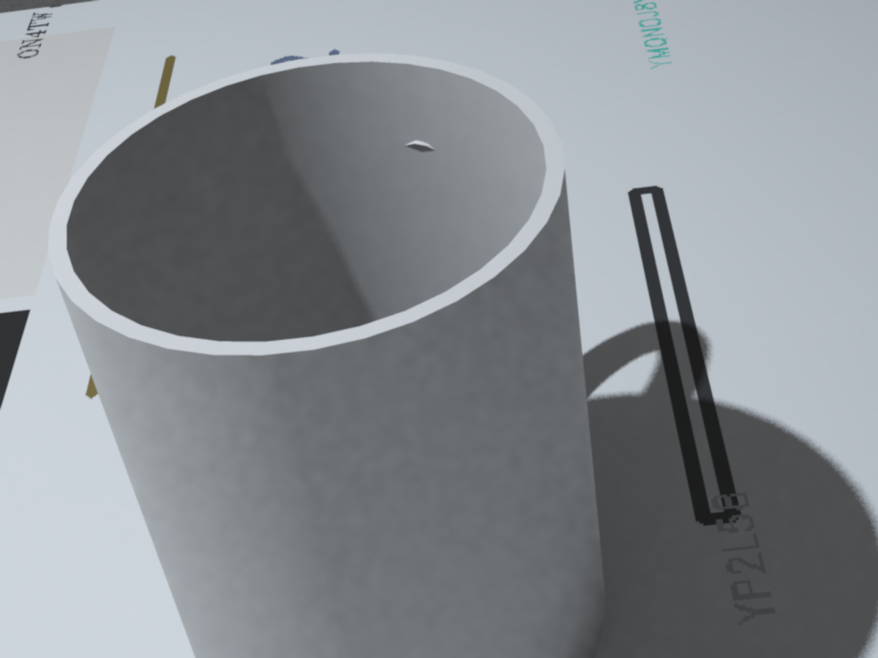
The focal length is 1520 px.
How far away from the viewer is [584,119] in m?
0.460

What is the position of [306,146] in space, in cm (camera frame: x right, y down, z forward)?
(-2.6, -3.5, 29.6)

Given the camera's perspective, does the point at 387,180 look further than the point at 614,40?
No

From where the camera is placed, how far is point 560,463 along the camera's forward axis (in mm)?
265

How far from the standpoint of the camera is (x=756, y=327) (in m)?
0.376

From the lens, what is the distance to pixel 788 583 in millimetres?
314

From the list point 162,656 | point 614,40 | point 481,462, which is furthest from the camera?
point 614,40

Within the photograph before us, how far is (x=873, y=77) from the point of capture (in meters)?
0.457

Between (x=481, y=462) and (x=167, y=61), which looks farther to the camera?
(x=167, y=61)

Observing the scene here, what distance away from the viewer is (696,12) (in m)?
0.501

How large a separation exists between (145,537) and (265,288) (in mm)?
74

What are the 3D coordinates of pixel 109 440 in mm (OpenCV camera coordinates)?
(-81, 28, 376)

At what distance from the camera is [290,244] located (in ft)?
1.012

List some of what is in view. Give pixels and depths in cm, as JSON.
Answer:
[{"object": "mug", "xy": [369, 429], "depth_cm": 23.1}]

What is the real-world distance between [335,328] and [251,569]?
0.081 metres

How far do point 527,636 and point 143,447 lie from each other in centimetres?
7.9

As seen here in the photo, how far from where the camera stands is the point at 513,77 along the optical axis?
0.485 metres

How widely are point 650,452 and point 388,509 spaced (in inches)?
4.70
